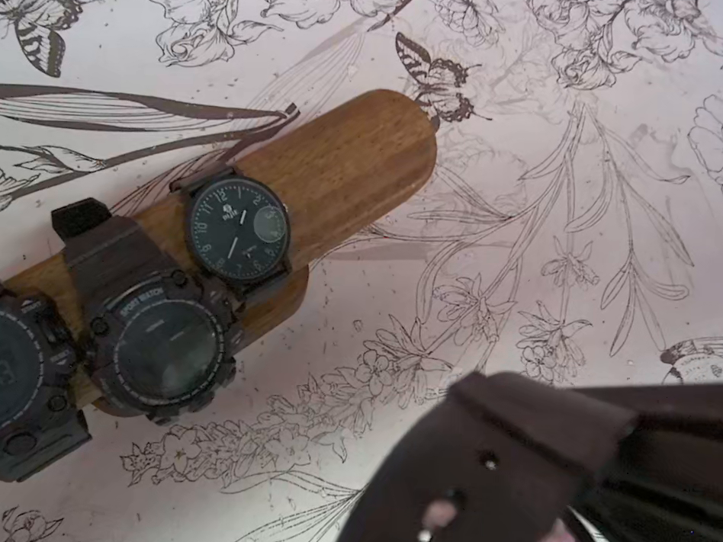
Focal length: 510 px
quick q: the stand at column 361, row 151 farther from cam than the watch at column 457, row 499?
a. Yes
b. No
Answer:
a
Does the camera see the spot at column 392, row 347 from a shorter distance than the spot at column 447, row 92?
a. No
b. Yes
Answer:
b
Estimate how far from the lens the spot at column 198, row 44 is.
a. 35.2 cm
b. 20.4 cm
c. 11.9 cm
d. 6.9 cm
Answer:
a
Next, the distance between the watch at column 457, row 499 and the spot at column 78, row 105.
a. 33.4 cm
b. 62.2 cm
Answer:
a
